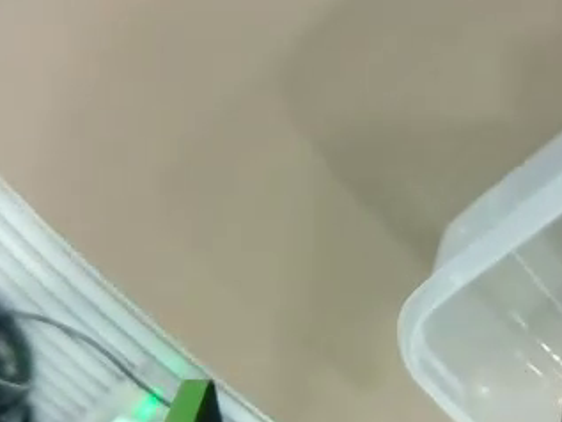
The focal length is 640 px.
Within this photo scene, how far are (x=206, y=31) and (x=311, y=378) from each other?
242 mm

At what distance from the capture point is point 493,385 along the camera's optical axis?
0.33 meters

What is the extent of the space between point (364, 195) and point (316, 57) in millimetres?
84

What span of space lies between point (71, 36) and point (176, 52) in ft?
0.22

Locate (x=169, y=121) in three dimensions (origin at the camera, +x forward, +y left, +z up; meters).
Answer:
(0.371, 0.066, 0.051)

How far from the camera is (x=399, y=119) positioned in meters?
0.34

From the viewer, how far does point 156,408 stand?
2.237 ft

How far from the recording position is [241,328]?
433mm

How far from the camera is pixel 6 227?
62.4 centimetres

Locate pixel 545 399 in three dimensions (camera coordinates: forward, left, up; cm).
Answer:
(35.9, -15.7, -11.6)

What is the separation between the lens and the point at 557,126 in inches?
12.59

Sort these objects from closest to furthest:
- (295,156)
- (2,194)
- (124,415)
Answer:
(295,156) < (2,194) < (124,415)

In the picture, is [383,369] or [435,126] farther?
[383,369]

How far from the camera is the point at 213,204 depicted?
0.39m

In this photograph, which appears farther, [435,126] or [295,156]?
[295,156]

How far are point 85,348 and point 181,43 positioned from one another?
0.43 meters

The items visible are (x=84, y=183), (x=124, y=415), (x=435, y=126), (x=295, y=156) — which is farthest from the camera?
(x=124, y=415)

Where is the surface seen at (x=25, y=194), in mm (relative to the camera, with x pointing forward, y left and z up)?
(422, 176, 11)

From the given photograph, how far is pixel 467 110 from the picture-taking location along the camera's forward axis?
328mm

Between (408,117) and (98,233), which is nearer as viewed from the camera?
(408,117)

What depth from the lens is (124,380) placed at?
676 millimetres

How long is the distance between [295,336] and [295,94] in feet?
0.54

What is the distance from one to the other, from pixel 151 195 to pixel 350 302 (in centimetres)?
14.0
